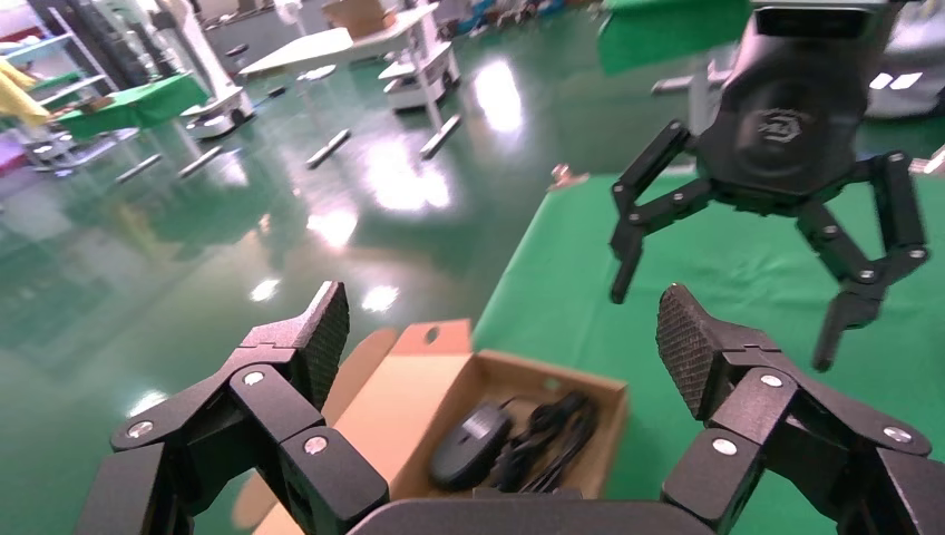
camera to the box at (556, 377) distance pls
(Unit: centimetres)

51.4

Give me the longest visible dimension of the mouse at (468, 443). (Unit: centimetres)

10.1

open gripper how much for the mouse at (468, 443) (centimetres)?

5.5

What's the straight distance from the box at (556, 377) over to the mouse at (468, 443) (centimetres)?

11.5

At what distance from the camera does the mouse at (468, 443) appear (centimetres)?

50.1

